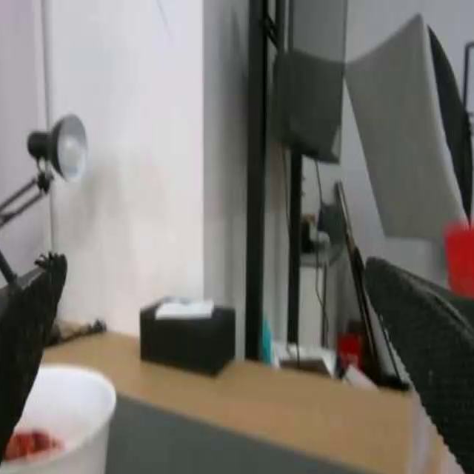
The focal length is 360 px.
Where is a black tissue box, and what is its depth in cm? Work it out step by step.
Pixel: (198, 345)
Edge pixels: (140, 333), (234, 342)
Apparent size = √((234 - 140)² + (342 - 333)²) = 94 px
Physical size ≈ 22.4 cm
Distance from the camera = focal length · physical size / apparent size = 360 · 22.4 / 94 = 85.8 cm
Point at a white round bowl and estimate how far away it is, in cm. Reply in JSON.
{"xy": [69, 404], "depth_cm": 56.0}
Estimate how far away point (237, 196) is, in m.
1.083
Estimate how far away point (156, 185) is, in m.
0.967
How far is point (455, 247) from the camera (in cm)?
21.8
